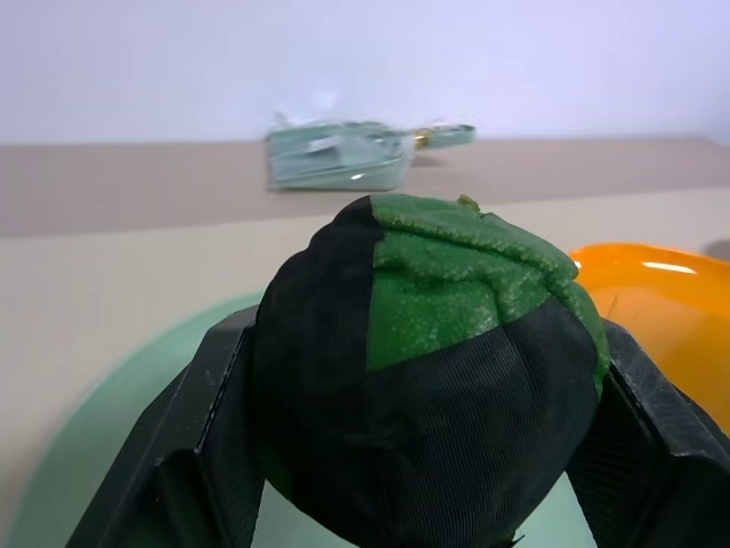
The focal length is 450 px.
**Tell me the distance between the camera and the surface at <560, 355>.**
61 millimeters

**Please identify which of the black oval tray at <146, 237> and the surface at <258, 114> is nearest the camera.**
Not in the image

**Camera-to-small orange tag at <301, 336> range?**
Not visible

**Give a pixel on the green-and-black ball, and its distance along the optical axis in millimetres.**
<424, 365>, 57 millimeters

